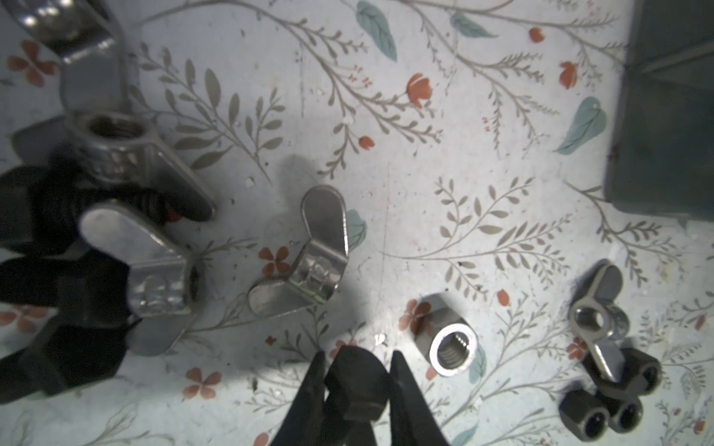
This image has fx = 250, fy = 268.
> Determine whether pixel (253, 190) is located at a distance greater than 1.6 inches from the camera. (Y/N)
Y
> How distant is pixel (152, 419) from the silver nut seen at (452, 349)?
~4.9 inches
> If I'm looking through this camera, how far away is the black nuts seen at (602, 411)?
~5.4 inches
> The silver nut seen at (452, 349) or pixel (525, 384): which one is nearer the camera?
the silver nut seen at (452, 349)
